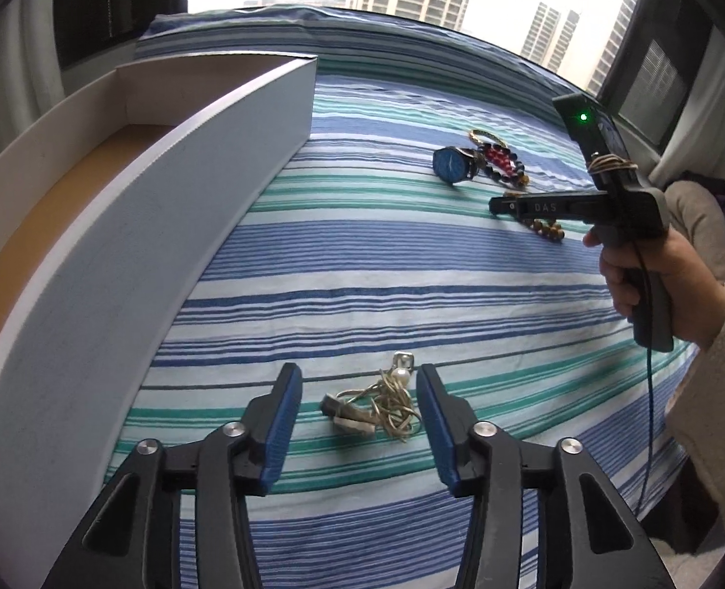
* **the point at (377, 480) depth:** 0.140 m
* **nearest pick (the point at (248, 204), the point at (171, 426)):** the point at (171, 426)
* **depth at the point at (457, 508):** 0.135 m
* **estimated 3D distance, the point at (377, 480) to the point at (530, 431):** 0.108 m
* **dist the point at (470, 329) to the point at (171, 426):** 0.203 m
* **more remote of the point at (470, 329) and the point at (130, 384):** the point at (470, 329)
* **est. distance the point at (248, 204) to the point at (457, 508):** 0.260 m
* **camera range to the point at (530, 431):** 0.166 m
